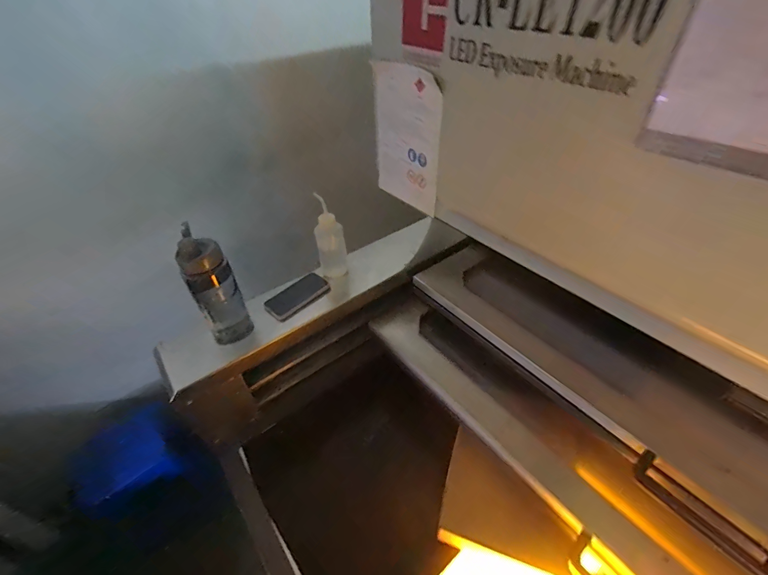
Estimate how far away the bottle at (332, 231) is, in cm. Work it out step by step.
Edge pixels: (317, 193), (333, 279)
Actual span: about 23.3 cm
Apparent span = sqrt((333 - 317)^2 + (279 - 193)^2) = 87 px
Focal length: about 360 px
Distance = focal length * actual span / apparent span = 360 * 23.3 / 87 = 96.4 cm
